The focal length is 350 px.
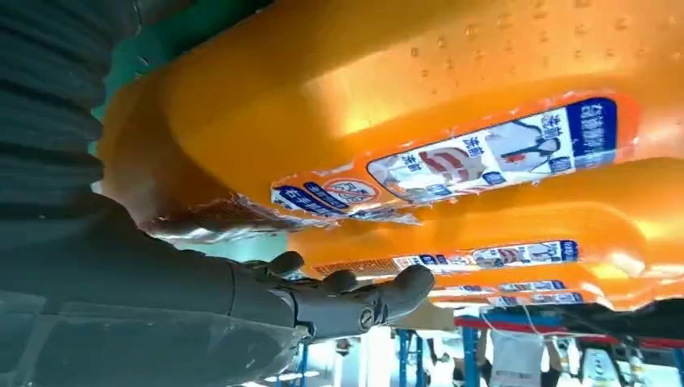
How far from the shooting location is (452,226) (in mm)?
196

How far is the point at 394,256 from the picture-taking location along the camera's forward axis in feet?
0.716

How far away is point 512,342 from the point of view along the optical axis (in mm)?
2303

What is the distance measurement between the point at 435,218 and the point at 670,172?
0.106 meters

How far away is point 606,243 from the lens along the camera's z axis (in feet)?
0.547

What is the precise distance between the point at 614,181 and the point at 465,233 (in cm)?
7.2

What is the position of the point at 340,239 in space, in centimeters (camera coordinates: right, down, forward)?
(-0.1, 2.9, 23.0)

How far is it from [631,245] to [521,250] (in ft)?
0.155

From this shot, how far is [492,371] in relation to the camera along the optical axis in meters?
2.290

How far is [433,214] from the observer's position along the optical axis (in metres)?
0.199

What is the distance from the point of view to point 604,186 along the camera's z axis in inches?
6.31

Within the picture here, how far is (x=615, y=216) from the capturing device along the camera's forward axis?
0.518 feet

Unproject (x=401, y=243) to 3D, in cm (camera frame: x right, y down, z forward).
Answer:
(3.6, 2.9, 21.2)

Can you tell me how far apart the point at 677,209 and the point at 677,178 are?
1.4cm

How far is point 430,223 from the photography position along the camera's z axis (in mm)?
201

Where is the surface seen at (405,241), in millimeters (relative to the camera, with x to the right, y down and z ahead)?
(38, 27, 210)
